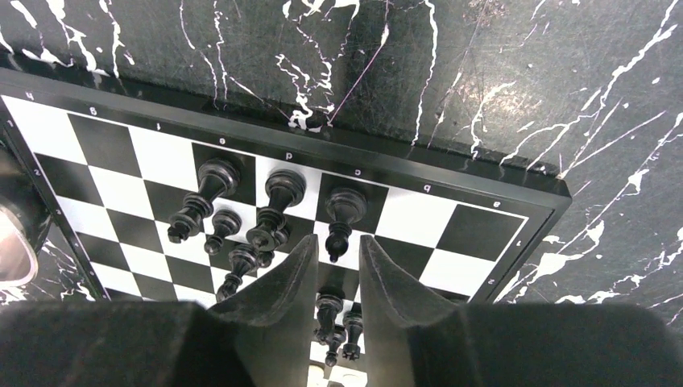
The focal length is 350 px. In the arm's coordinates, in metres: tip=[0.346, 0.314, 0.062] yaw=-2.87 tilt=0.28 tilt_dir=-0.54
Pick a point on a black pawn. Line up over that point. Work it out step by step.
Black pawn: at (347, 201)
Going straight down, the gripper lands at: (338, 243)
Gap right in the image ~ 0.000 m
Gap up in the image ~ 0.006 m
Image right, in the arm's axes = (cos(yaw), sin(yaw)) = (cos(-2.87), sin(-2.87)) = (-0.963, -0.268)
Image up, in the arm's axes = (-sin(yaw), cos(yaw)) = (0.268, -0.963)
Move = gap right * image right + gap up * image up = 0.000 * (-0.963, -0.268) + 0.006 * (0.268, -0.963) = (0.002, -0.006) m
Goal = tip + move = (0.346, 0.314) + (0.002, -0.006) = (0.348, 0.308) m
Distance to move = sqrt(0.002**2 + (-0.006)**2) = 0.006 m
Lined up before the move (within 0.02 m)? 0.006 < 0.02, so yes
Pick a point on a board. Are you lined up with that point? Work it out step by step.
Board: at (114, 157)
Going straight down, the gripper lands at: (338, 243)
Gap right in the image ~ -0.123 m
Gap up in the image ~ 0.013 m
Image right, in the arm's axes = (cos(yaw), sin(yaw)) = (cos(-2.87), sin(-2.87)) = (-0.963, -0.268)
Image up, in the arm's axes = (-sin(yaw), cos(yaw)) = (0.268, -0.963)
Move = gap right * image right + gap up * image up = -0.123 * (-0.963, -0.268) + 0.013 * (0.268, -0.963) = (0.122, 0.020) m
Goal = tip + move = (0.346, 0.314) + (0.122, 0.020) = (0.468, 0.334) m
Distance to move = sqrt(0.122**2 + 0.020**2) = 0.124 m
Lined up (within 0.02 m)? 0.124 >= 0.02, so no
